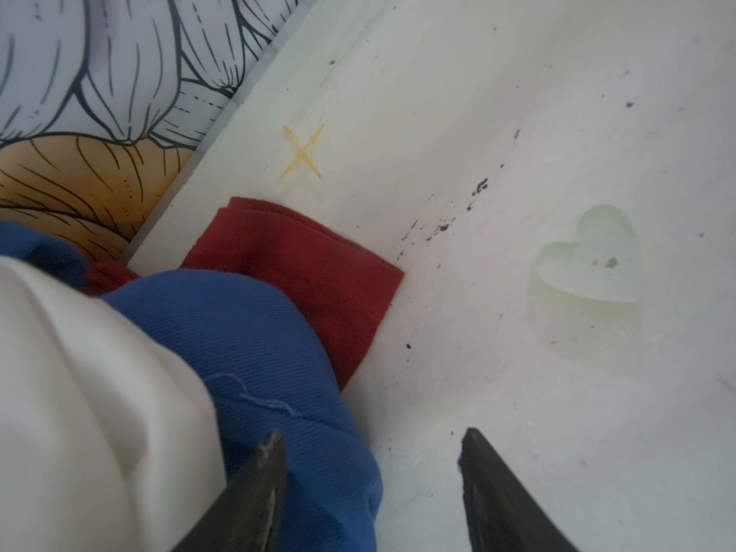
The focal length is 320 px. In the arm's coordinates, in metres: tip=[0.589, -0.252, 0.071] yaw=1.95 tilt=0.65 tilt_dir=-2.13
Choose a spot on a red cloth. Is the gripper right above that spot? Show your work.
Red cloth: pixel (260, 240)
Going straight down, the gripper lands at: (420, 398)
Gap right in the picture ≈ -0.083 m
Gap up in the picture ≈ 0.070 m
Picture right, in the arm's axes = (cos(yaw), sin(yaw)) = (cos(1.95), sin(1.95)) = (-0.370, 0.929)
Picture up, in the arm's axes = (-sin(yaw), cos(yaw)) = (-0.929, -0.370)
Move = gap right × picture right + gap up × picture up = -0.083 × (-0.370, 0.929) + 0.070 × (-0.929, -0.370) = (-0.034, -0.103) m
New position = tip + move = (0.589, -0.252) + (-0.034, -0.103) = (0.555, -0.355) m
Distance to move = √((-0.034)² + (-0.103)²) = 0.108 m
Lined up (within 0.02 m)? 0.108 ≥ 0.02, so no
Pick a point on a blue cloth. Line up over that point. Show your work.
Blue cloth: pixel (222, 318)
Going straight down, the gripper lands at: (420, 398)
Gap right in the picture ≈ -0.062 m
Gap up in the picture ≈ 0.036 m
Picture right, in the arm's axes = (cos(yaw), sin(yaw)) = (cos(1.95), sin(1.95)) = (-0.370, 0.929)
Picture up, in the arm's axes = (-sin(yaw), cos(yaw)) = (-0.929, -0.370)
Move = gap right × picture right + gap up × picture up = -0.062 × (-0.370, 0.929) + 0.036 × (-0.929, -0.370) = (-0.011, -0.071) m
New position = tip + move = (0.589, -0.252) + (-0.011, -0.071) = (0.578, -0.323) m
Distance to move = √((-0.011)² + (-0.071)²) = 0.072 m
Already lined up (within 0.02 m)? 0.072 ≥ 0.02, so no
